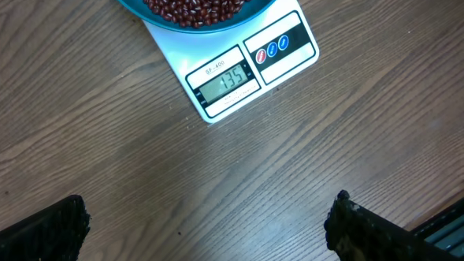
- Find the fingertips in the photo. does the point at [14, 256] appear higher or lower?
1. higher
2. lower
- 2.
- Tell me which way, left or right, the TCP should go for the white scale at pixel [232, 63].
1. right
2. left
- 1.
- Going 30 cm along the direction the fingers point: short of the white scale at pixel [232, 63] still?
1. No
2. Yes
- 1.
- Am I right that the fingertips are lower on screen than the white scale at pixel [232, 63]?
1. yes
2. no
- 1.
